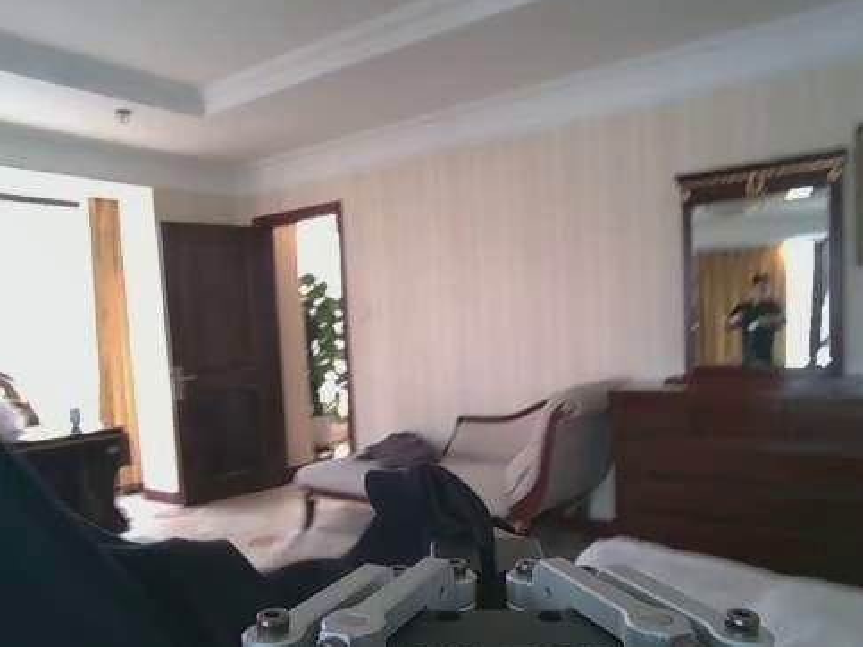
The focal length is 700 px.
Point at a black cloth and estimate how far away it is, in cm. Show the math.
Position in the image: (760, 338)
Endpoints: (755, 302), (755, 363)
Size in pixels = 363 − 302 = 61 px
Physical size ≈ 27.4 cm
Depth = focal length × physical size ÷ size in pixels = 700 × 27.4 ÷ 61 = 314.4 cm
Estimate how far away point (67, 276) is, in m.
4.52
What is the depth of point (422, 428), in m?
4.36
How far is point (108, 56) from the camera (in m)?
3.23
